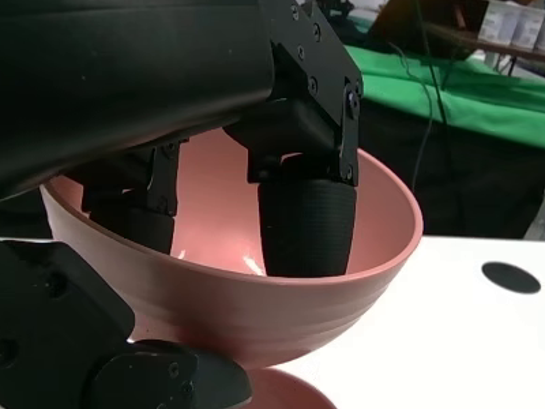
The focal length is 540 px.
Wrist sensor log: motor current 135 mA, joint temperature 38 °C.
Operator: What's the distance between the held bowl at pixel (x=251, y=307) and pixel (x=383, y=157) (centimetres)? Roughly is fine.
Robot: 76 cm
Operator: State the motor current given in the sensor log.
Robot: 135 mA
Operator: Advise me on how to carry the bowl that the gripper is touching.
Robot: Keep a steady, gentle grip on its rim and move it slowly so it doesn't slip or tip.
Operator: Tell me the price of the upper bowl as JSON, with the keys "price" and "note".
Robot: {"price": null, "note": "The price can't be told from the photo."}
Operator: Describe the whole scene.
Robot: Black robotic gripper fingers reach into a pink bowl, with part of another pink object visible below it. A white surface with a dark oval mark lies to the right. Green fabric, dark areas and some cables can be seen in the background.
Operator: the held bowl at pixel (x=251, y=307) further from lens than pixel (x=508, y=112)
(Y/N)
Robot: N
